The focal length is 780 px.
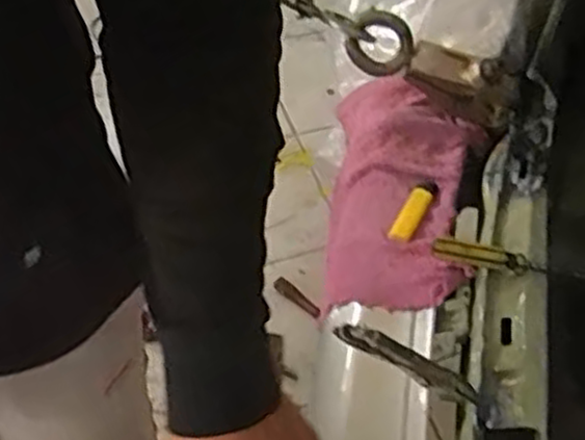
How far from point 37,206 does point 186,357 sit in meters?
0.157

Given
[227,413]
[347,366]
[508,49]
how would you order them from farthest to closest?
[508,49] → [347,366] → [227,413]

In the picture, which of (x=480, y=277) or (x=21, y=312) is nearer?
(x=21, y=312)

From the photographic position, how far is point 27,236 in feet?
1.673

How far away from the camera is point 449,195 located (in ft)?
2.736

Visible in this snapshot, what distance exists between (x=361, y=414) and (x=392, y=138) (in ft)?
1.111

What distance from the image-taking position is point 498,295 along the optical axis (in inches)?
28.42

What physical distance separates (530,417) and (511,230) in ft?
0.675

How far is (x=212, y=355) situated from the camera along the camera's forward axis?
1.354 feet

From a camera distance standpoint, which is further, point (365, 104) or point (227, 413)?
point (365, 104)

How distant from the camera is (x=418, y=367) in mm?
605

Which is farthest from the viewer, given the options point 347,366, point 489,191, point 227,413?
point 489,191

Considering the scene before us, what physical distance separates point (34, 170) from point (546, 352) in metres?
0.453

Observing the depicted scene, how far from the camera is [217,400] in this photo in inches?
16.20

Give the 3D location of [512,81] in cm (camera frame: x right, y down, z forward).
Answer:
(23.6, -14.8, 82.2)

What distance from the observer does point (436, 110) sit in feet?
2.907

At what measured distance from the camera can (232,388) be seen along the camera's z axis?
407mm

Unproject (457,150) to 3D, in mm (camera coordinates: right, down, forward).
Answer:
(185, -78, 862)

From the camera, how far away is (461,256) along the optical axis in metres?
0.721

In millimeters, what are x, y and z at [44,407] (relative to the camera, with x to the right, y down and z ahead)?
(-191, 145, 617)

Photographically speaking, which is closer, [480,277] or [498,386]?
[498,386]

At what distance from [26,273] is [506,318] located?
0.418 m

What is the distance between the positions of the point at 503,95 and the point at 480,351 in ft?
0.954
